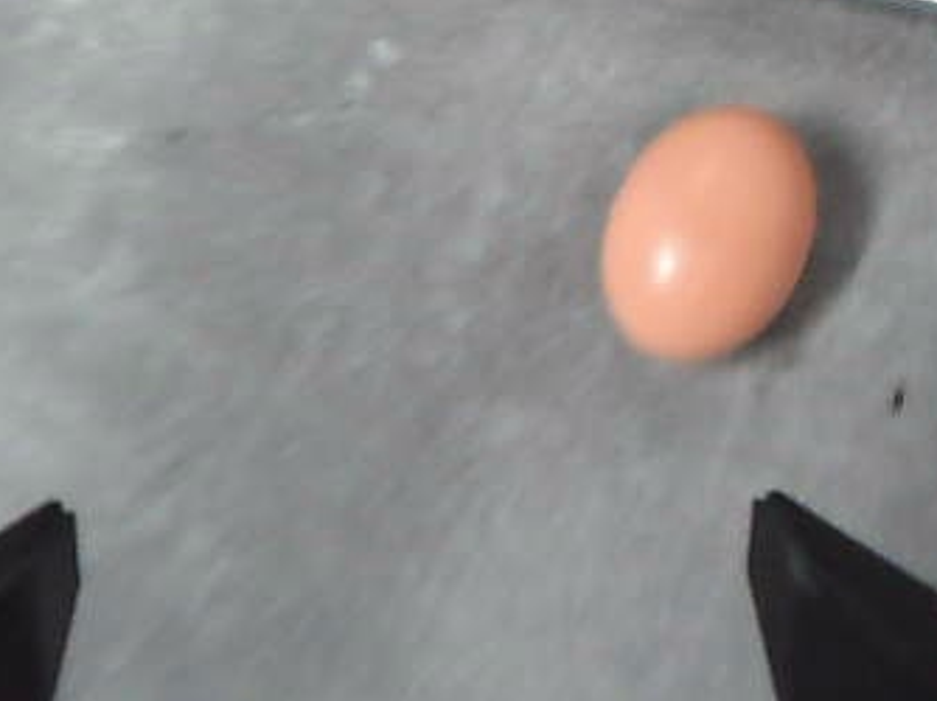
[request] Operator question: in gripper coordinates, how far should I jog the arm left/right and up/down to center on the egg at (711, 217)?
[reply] 62 millimeters right and 21 millimeters down
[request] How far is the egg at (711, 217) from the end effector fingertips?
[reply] ~159 millimeters
